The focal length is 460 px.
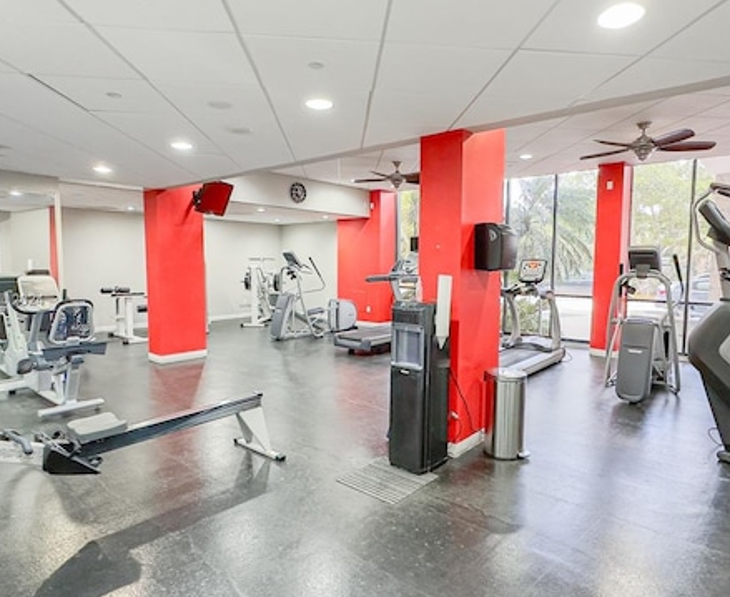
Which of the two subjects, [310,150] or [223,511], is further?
[310,150]

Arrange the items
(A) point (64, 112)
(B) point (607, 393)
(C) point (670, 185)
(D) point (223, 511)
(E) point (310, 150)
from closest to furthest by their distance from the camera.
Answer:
(D) point (223, 511) < (A) point (64, 112) < (E) point (310, 150) < (B) point (607, 393) < (C) point (670, 185)

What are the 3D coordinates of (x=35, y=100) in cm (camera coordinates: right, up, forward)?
(-235, 141, 326)

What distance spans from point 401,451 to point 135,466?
213cm

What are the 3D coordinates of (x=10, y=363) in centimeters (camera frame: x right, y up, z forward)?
(-448, -82, 574)

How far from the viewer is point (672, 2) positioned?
77.8 inches

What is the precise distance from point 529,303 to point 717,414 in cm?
637

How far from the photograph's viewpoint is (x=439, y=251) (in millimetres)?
3856

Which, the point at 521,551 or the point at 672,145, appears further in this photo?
the point at 672,145

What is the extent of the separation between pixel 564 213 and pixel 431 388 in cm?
943

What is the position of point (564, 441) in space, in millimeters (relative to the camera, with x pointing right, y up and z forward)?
(1828, -1314, 4218)

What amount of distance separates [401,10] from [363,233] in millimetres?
8262

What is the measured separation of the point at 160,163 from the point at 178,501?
3.86 meters

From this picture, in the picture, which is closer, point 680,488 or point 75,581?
point 75,581

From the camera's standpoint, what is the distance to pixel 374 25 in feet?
7.09

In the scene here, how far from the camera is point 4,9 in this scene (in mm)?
2029

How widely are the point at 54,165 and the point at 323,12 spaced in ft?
16.2

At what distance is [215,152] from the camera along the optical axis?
4826mm

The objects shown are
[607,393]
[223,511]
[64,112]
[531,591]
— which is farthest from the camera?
[607,393]

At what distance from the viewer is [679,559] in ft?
8.25

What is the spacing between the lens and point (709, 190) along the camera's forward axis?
395 cm

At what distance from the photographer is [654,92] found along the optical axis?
2977 mm

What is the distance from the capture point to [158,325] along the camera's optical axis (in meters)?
7.26
